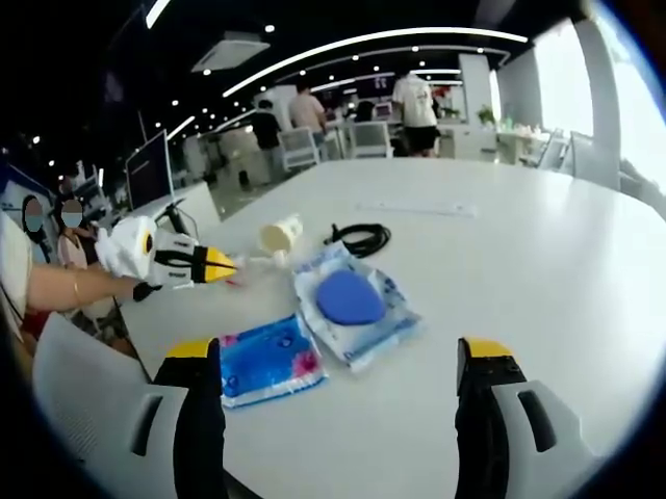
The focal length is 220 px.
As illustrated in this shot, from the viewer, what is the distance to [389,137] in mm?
2290

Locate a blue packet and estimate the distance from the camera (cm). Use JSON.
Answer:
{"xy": [265, 359], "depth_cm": 22.1}

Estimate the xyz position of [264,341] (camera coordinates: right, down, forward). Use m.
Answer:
(-0.088, 0.116, 0.239)

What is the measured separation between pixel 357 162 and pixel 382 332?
934 millimetres

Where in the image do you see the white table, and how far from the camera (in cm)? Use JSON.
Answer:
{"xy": [500, 260], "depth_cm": 29.2}

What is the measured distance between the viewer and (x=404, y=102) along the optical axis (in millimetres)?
2102

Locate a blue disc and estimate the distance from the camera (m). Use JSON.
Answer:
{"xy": [349, 301], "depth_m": 0.280}

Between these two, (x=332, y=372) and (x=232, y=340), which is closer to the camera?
(x=332, y=372)

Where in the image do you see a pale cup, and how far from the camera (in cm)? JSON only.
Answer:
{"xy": [279, 233], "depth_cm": 39.4}

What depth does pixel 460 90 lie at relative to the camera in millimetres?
3672

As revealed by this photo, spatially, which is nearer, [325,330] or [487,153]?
[325,330]

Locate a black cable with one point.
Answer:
[359,237]

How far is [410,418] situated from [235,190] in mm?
4865

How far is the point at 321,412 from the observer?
0.17 metres

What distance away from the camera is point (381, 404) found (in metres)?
0.17

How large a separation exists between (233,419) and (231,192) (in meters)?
4.75

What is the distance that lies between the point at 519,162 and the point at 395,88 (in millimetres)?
2080

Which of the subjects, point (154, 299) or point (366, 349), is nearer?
point (366, 349)

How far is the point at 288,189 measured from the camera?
2.700 ft

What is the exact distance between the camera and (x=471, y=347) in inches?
2.94

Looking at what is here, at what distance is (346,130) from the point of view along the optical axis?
3531mm

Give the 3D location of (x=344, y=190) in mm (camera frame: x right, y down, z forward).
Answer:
(23, -173, 686)
